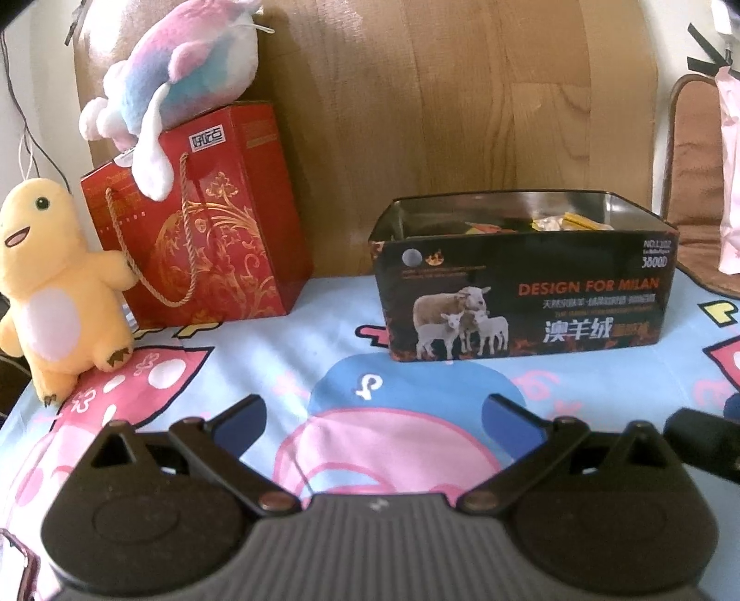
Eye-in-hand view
- farther one between the open tin at (527, 282) and the red gift bag at (208, 222): the red gift bag
- line length the pastel plush at (185, 79) to the cartoon-print cloth at (287, 352): 230 mm
- range to the cartoon-print cloth at (287, 352): 252 mm
- depth at the pastel plush at (185, 79): 181 mm
- further back: pixel (191, 279) or pixel (395, 447): pixel (191, 279)
- depth to pixel (122, 245): 260 mm
- pixel (486, 252) observed depth: 177 mm
